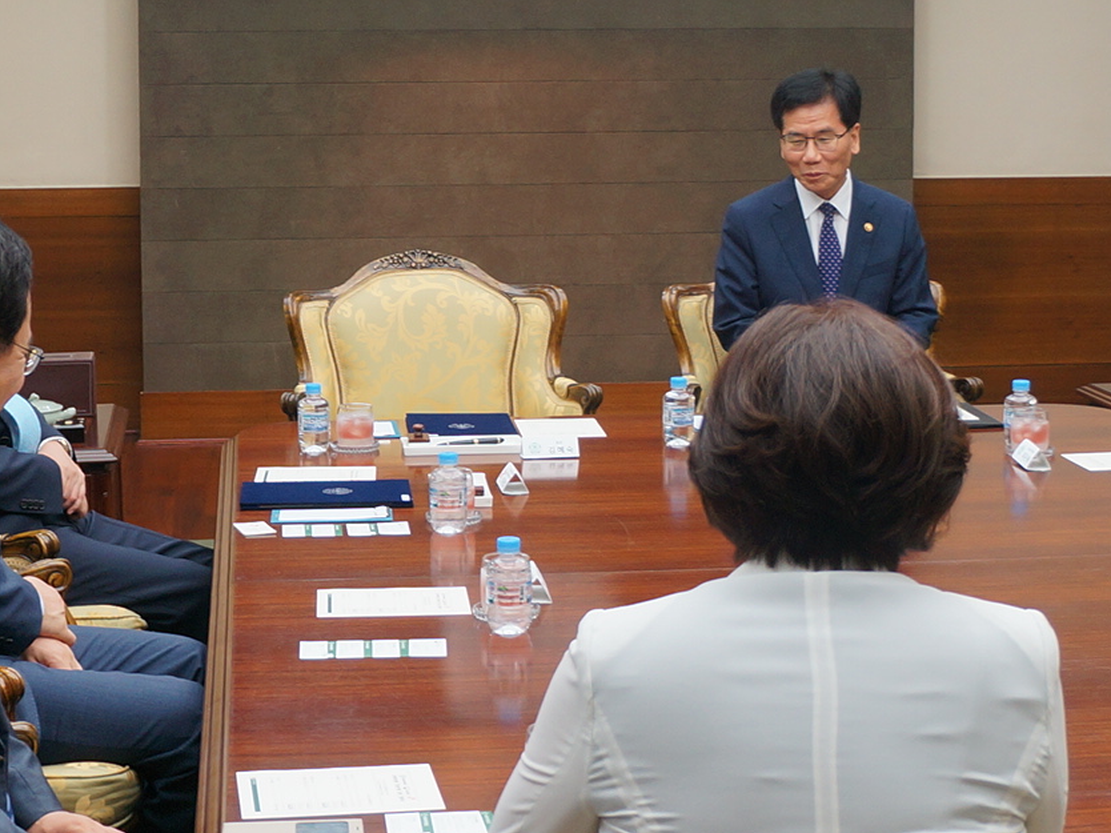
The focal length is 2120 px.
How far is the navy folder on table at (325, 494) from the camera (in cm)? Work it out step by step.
Edge pixels: (238, 495), (411, 494)
Actual span ≈ 31.4 cm
Span in the image = √((411 - 238)² + (495 - 494)²) = 173 px
Depth = focal length · actual span / span in the image = 2120 · 31.4 / 173 = 384.8 cm
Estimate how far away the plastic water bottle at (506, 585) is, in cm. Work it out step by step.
Edge pixels: (510, 535), (510, 636)
Actual span ≈ 14.1 cm
Span in the image = 636 - 535 = 101 px
Depth = focal length · actual span / span in the image = 2120 · 14.1 / 101 = 296.0 cm
